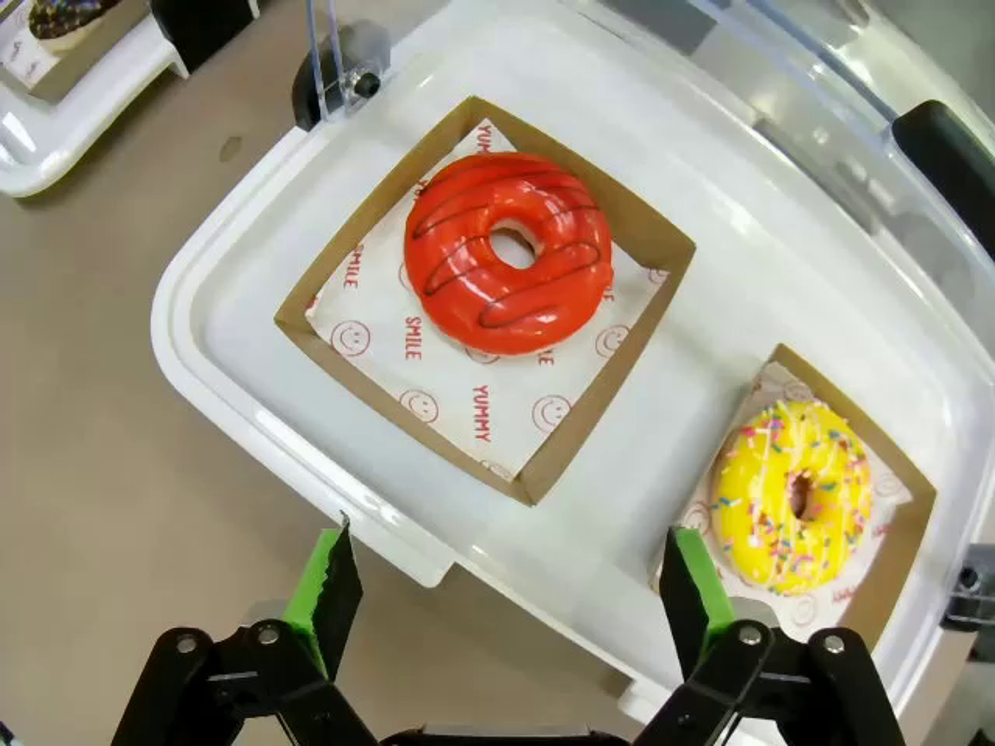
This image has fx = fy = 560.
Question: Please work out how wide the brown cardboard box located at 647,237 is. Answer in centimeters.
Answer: 13.8 centimeters.

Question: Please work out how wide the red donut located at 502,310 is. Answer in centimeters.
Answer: 8.7 centimeters.

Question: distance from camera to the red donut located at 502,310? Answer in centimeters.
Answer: 22.5 centimeters.

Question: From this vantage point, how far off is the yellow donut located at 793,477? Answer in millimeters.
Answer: 231 millimeters.

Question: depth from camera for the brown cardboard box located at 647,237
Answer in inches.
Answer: 9.9 inches.

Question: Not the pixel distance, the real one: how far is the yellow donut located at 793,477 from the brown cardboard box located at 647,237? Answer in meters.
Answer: 0.131 meters.

